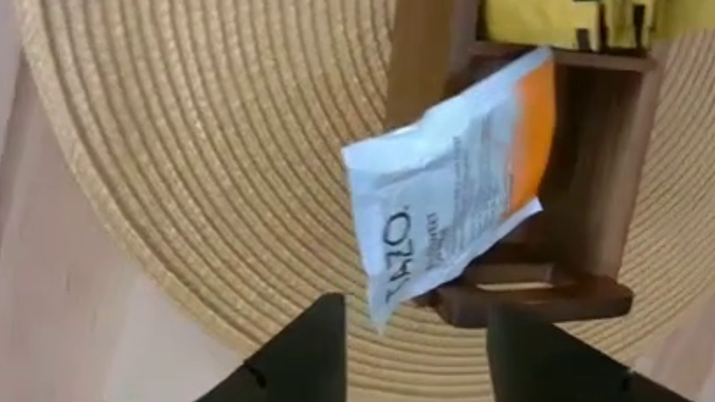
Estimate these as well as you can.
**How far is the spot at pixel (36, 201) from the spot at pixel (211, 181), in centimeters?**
roughly 5.7 centimeters

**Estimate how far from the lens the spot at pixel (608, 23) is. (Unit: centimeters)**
roughly 13.7 centimeters

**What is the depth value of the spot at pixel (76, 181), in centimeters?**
roughly 19.1 centimeters

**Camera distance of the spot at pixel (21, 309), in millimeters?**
roughly 198 millimeters

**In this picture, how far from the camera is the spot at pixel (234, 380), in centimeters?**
roughly 7.1 centimeters

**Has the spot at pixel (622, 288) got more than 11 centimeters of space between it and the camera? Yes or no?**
yes

